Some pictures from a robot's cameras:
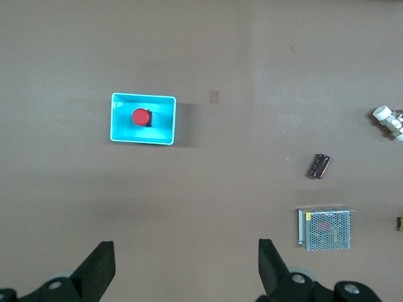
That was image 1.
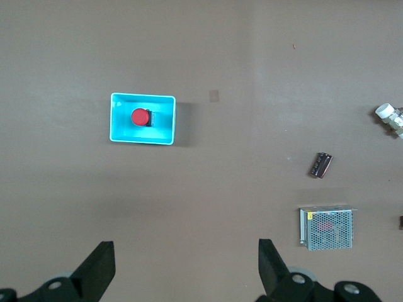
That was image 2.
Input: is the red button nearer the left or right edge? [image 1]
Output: left
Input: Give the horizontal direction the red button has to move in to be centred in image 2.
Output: right
